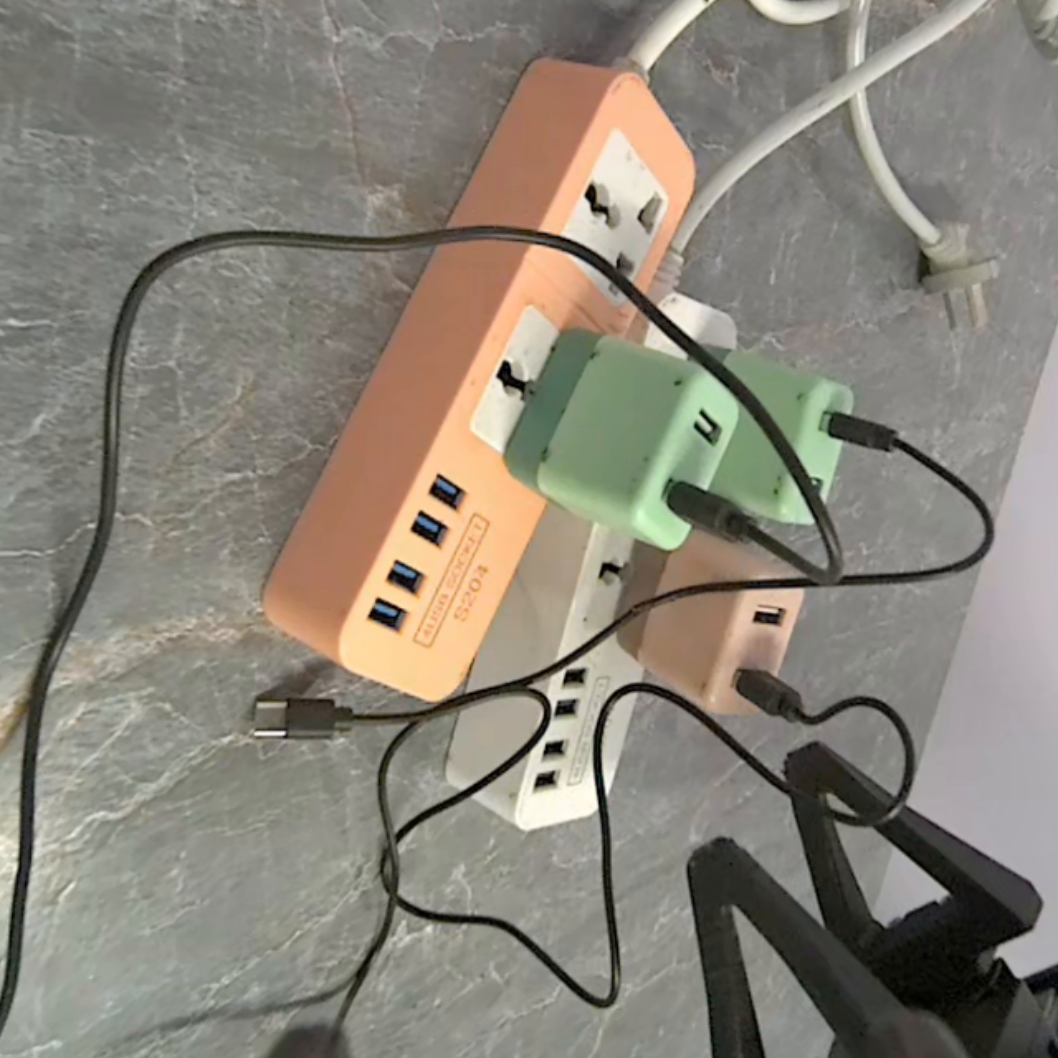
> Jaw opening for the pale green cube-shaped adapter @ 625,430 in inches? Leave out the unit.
2
